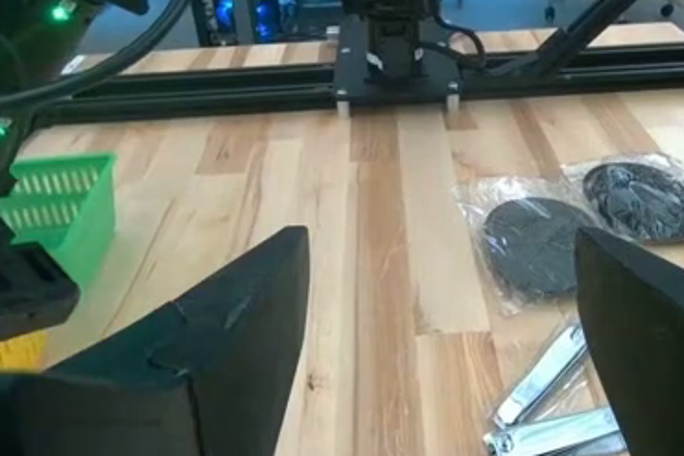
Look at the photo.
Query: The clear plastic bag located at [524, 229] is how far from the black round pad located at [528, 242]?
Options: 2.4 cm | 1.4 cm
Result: 1.4 cm
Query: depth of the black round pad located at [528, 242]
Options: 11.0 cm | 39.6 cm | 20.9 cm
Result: 39.6 cm
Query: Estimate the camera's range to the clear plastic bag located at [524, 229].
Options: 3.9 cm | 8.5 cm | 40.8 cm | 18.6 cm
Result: 40.8 cm
